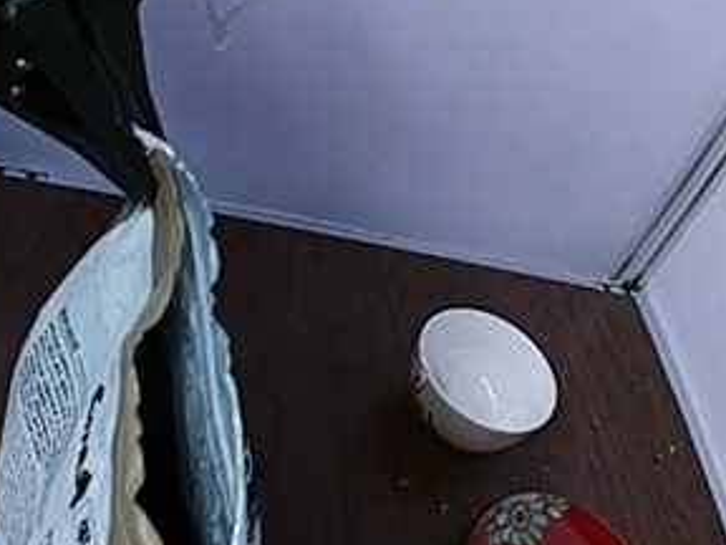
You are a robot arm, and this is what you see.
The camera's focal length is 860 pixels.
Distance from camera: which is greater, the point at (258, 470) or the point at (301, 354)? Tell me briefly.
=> The more distant is the point at (301, 354).
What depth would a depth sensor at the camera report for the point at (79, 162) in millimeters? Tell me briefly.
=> Maybe 729 mm.
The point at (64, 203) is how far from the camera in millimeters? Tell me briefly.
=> Its depth is about 688 mm.
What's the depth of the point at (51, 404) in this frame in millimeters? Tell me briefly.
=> 310 mm, roughly.
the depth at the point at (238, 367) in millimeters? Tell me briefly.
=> I'd say 632 mm.
